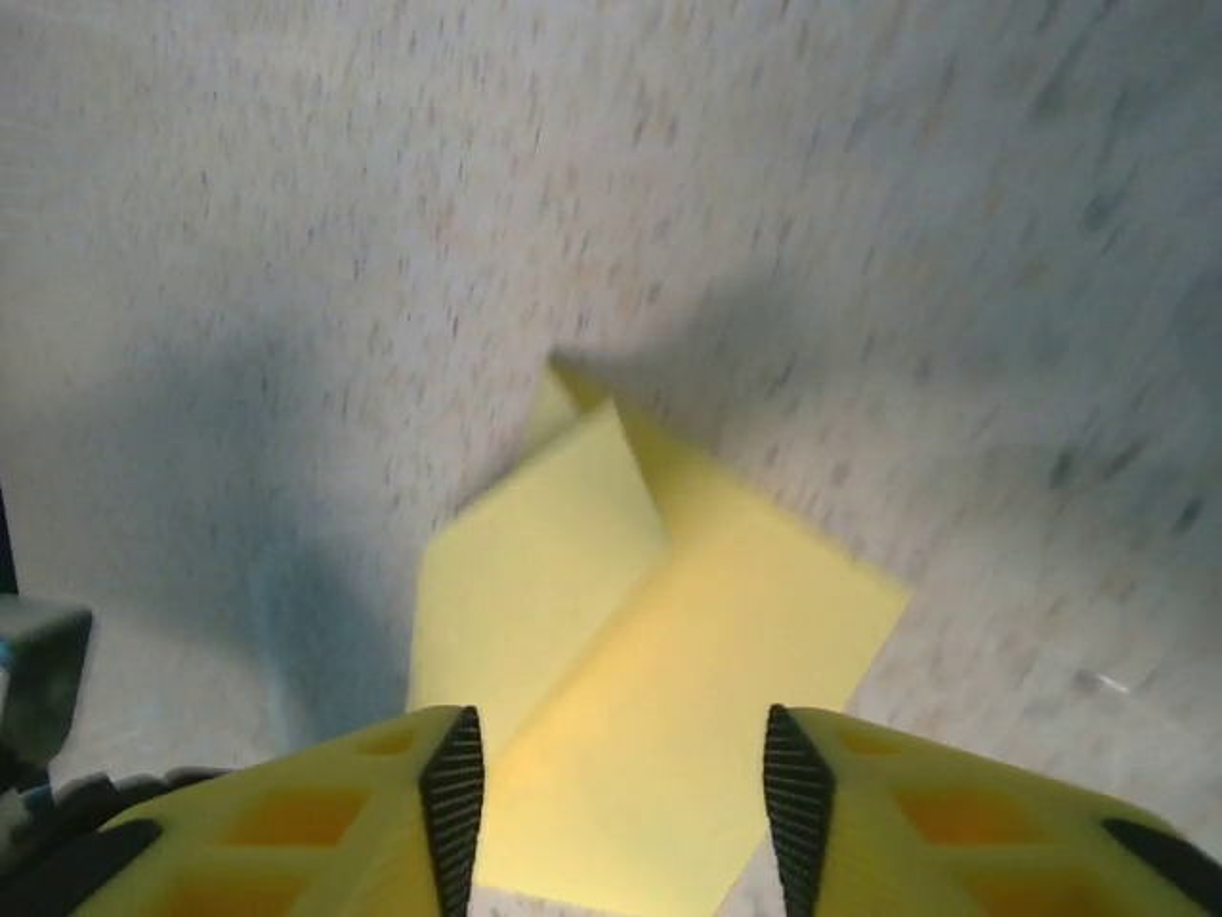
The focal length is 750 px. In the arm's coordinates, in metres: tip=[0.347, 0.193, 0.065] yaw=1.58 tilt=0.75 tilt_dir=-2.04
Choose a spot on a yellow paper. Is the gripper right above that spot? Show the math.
Yellow paper: pixel (524, 577)
Spot straight below the gripper: (828, 618)
Offset right in the image ≈ -0.078 m
Offset up in the image ≈ -0.005 m (measured in the arm's xy plane; from this camera angle, the point appears above the landing spot)
Image right, in the arm's axes = (cos(yaw), sin(yaw)) = (cos(1.58), sin(1.58)) = (-0.009, 1.000)
Image up, in the arm's axes = (-sin(yaw), cos(yaw)) = (-1.000, -0.009)
Move = offset right · image right + offset up · image up = -0.078 · (-0.009, 1.000) + (-0.005) · (-1.000, -0.009) = (0.006, -0.078) m
Goal = tip + move = (0.347, 0.193) + (0.006, -0.078) = (0.353, 0.115) m
Distance to move = √(0.006² + (-0.078)²) = 0.078 m
Lined up (within 0.02 m)? 0.078 ≥ 0.02, so no
